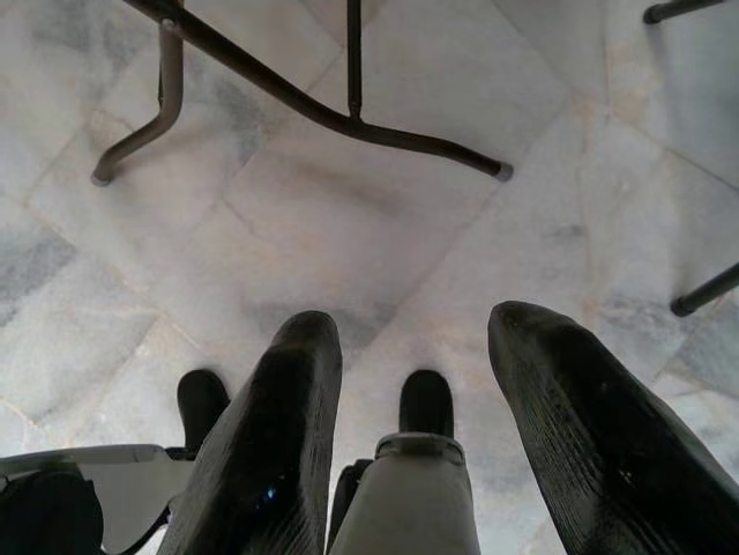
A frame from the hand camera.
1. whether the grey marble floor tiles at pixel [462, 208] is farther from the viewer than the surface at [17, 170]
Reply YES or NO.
NO
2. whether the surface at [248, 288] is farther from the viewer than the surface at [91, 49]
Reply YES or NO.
NO
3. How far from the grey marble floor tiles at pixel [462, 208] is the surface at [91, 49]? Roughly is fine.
~684 mm
